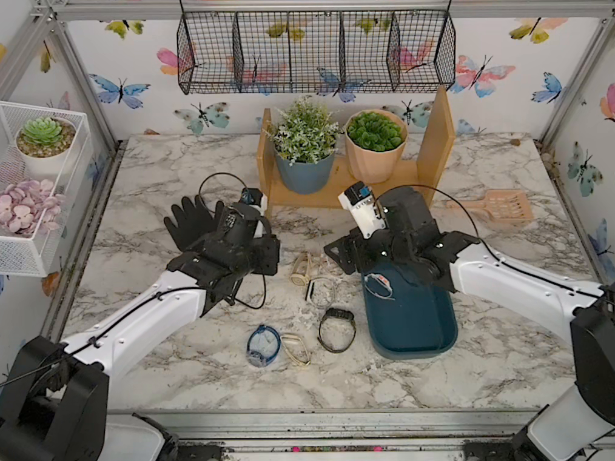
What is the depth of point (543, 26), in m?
1.015
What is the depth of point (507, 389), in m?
0.838
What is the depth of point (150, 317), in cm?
52.4
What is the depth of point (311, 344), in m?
0.890
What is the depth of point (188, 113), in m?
1.214
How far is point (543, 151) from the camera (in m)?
1.244
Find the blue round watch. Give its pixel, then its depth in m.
(264, 342), 0.890 m
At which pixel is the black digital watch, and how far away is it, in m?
(339, 312), 0.874 m
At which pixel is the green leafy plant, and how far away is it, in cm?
(303, 134), 90.6 cm
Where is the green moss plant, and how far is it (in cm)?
(373, 131), 98.1 cm
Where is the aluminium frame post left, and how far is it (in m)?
(51, 19), 0.947 m
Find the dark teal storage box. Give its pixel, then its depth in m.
(426, 326), 0.904 m
